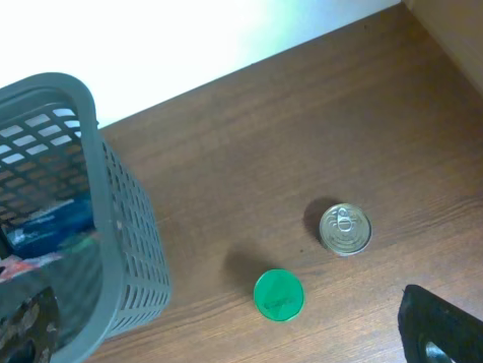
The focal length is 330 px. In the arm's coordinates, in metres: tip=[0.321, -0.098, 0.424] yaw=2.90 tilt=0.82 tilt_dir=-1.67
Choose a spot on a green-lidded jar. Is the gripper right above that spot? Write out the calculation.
Green-lidded jar: at (278, 286)
Where the gripper would land: (275, 312)
Offset right in the image ≈ 0.004 m
Offset up in the image ≈ 0.033 m
Image right, in the arm's axes = (cos(yaw), sin(yaw)) = (cos(2.90), sin(2.90)) = (-0.971, 0.239)
Image up, in the arm's axes = (-sin(yaw), cos(yaw)) = (-0.239, -0.971)
Move = offset right × image right + offset up × image up = 0.004 × (-0.971, 0.239) + 0.033 × (-0.239, -0.971) = (-0.012, -0.031) m
Goal = tip + move = (0.321, -0.098) + (-0.012, -0.031) = (0.309, -0.129) m
Length of the move = √((-0.012)² + (-0.031)²) = 0.033 m
Lined up (within 0.02 m)? 0.033 ≥ 0.02, so no
